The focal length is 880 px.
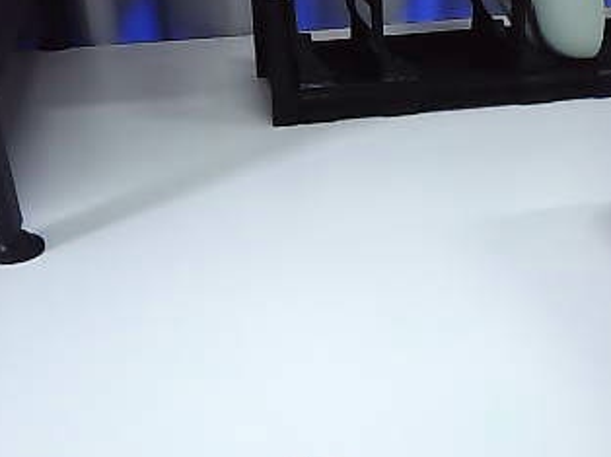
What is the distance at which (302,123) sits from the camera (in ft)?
1.896

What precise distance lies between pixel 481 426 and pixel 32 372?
0.571 ft

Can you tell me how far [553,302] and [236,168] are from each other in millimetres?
212

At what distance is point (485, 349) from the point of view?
34.9 centimetres

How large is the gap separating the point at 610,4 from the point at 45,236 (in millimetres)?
602

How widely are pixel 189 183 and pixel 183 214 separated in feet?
0.130

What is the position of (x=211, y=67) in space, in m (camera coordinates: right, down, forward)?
(-0.072, -0.122, 0.690)

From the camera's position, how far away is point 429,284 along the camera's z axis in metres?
0.394

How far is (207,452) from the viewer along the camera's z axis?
29.9 cm

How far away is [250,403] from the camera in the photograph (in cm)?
32.2

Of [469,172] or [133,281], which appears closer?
[133,281]

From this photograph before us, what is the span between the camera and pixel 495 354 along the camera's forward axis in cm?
34.5

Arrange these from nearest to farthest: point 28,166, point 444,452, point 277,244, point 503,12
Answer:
point 444,452 < point 277,244 < point 28,166 < point 503,12

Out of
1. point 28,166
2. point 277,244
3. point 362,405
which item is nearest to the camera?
point 362,405

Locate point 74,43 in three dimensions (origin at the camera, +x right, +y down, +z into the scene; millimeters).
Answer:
(-190, -151, 753)

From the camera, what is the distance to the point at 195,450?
30.0cm

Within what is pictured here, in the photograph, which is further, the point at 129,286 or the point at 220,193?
the point at 220,193

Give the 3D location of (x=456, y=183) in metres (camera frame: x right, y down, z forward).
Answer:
(0.083, -0.024, 0.489)

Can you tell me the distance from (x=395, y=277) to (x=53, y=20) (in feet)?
1.504

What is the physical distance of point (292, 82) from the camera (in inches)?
22.29

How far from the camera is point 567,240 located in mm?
428

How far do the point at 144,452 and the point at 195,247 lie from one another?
0.149 meters

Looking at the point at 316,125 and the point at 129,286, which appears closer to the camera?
the point at 129,286
